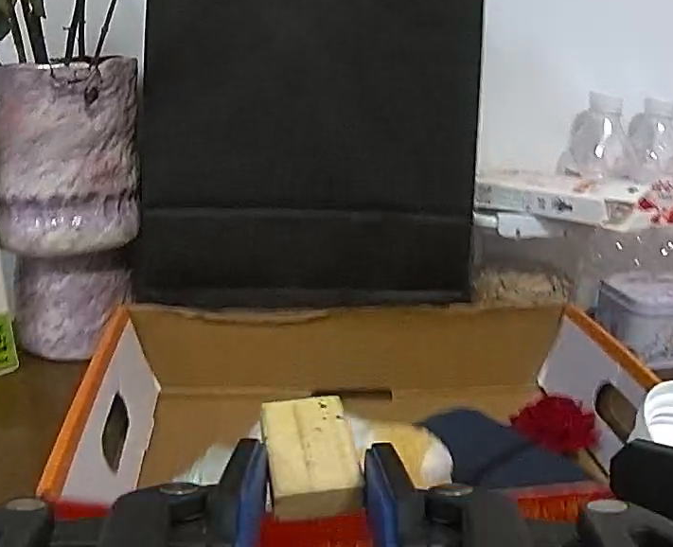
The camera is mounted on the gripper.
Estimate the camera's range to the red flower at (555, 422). about 16.9in
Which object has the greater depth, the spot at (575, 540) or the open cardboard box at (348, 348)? the open cardboard box at (348, 348)
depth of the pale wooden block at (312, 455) about 6.0in
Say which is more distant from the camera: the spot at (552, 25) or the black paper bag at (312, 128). the spot at (552, 25)
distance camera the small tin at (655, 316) about 22.3in
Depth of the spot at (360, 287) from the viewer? about 22.2in
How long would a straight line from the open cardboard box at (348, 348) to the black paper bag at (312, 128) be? about 6.6in
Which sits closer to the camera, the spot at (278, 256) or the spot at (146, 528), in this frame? the spot at (146, 528)
